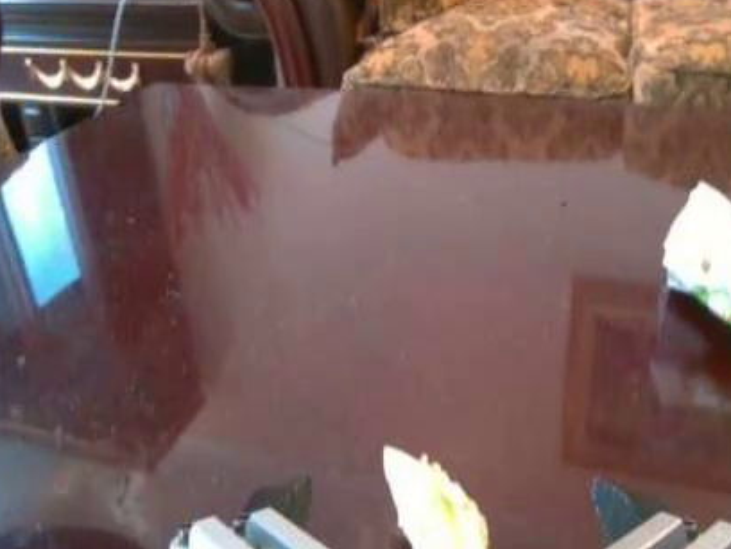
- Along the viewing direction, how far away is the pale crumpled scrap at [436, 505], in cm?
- I'd say 24.5 cm.
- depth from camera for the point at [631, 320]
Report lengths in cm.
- Somewhere near 33.4 cm.
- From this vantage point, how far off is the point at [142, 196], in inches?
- Maybe 20.8 in.
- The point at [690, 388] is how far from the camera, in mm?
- Roughly 287 mm.
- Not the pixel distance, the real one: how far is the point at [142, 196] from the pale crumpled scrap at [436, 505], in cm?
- I'd say 38.2 cm.
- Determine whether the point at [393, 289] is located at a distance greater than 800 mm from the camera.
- no
